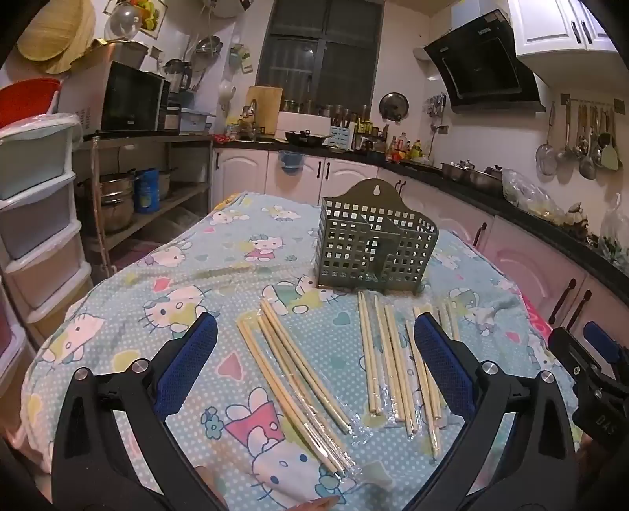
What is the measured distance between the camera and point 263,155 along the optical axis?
5.295ft

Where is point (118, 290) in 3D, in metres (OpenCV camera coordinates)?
(-0.269, 0.055, 0.250)

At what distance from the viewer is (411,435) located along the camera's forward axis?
0.502ft

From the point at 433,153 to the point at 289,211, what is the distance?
5.839 ft

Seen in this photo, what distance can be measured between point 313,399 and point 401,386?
9.1cm

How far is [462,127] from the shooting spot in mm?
1414

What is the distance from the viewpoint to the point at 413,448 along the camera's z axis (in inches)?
5.53

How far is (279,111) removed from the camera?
6.471ft

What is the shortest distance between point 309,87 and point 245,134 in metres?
0.807

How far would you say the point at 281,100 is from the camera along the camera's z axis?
1966 millimetres

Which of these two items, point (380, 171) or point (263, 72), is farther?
point (263, 72)

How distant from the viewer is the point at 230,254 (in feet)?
1.322

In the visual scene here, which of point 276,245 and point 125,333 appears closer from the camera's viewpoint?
point 125,333

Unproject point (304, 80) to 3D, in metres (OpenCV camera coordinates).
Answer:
(-0.099, -1.683, 1.970)

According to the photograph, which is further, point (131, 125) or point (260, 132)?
point (260, 132)

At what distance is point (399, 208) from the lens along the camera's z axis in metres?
0.386

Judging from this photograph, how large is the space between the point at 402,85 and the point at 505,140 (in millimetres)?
1331

